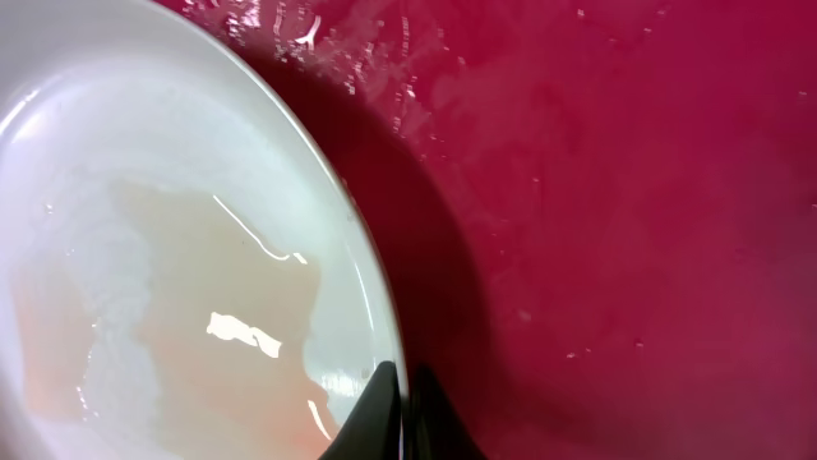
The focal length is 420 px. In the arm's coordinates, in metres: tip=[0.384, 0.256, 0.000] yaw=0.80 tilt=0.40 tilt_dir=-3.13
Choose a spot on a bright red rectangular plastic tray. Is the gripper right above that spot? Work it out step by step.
Bright red rectangular plastic tray: at (638, 192)
Where the gripper would land: (409, 372)
Offset right in the image ≈ 0.046 m
Offset up in the image ≈ 0.045 m
Image right, in the arm's axes = (cos(yaw), sin(yaw)) = (cos(0.80), sin(0.80)) = (0.697, 0.717)
Image up, in the arm's axes = (-sin(yaw), cos(yaw)) = (-0.717, 0.697)
Move = offset right · image right + offset up · image up = 0.046 · (0.697, 0.717) + 0.045 · (-0.717, 0.697) = (0.000, 0.064) m
New position = tip + move = (0.384, 0.256) + (0.000, 0.064) = (0.384, 0.320) m
Length of the move = √(0.000² + 0.064²) = 0.064 m
Lined up (within 0.02 m)? 0.064 ≥ 0.02, so no
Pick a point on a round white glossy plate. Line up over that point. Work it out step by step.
Round white glossy plate: at (193, 257)
Where the gripper would land: (409, 372)
Offset right in the image ≈ -0.060 m
Offset up in the image ≈ 0.024 m
Image right, in the arm's axes = (cos(yaw), sin(yaw)) = (cos(0.80), sin(0.80)) = (0.697, 0.717)
Image up, in the arm's axes = (-sin(yaw), cos(yaw)) = (-0.717, 0.697)
Move = offset right · image right + offset up · image up = -0.060 · (0.697, 0.717) + 0.024 · (-0.717, 0.697) = (-0.059, -0.026) m
New position = tip + move = (0.384, 0.256) + (-0.059, -0.026) = (0.325, 0.230) m
Length of the move = √((-0.059)² + (-0.026)²) = 0.064 m
Lined up before the move (within 0.02 m)? 0.064 ≥ 0.02, so no
